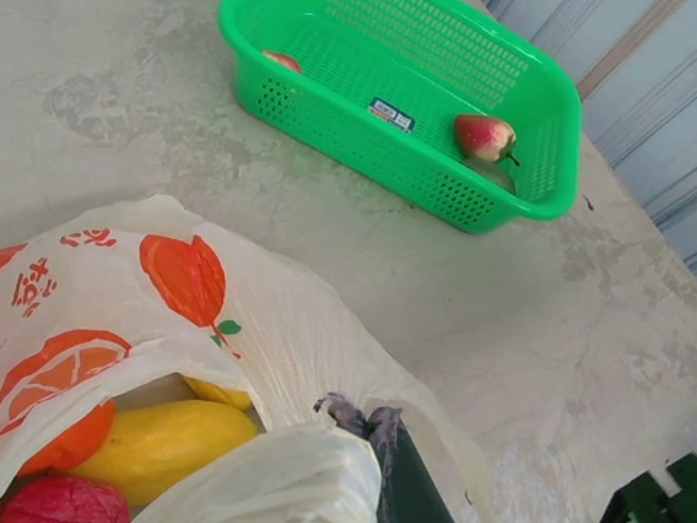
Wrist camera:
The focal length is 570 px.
Q1. Tell me how far into the scene the bag at (193, 290) sits, measured from the camera. Tell me briefly.
A1. Depth: 27.9 cm.

Q2. How far off is the green basket at (338, 115) from whoever took this picture? Tell me briefly.
A2. Roughly 49.5 cm from the viewpoint.

Q3. Depth estimate for the yellow fruit at (164, 441), please. Tell me briefly.
A3. Approximately 33.7 cm.

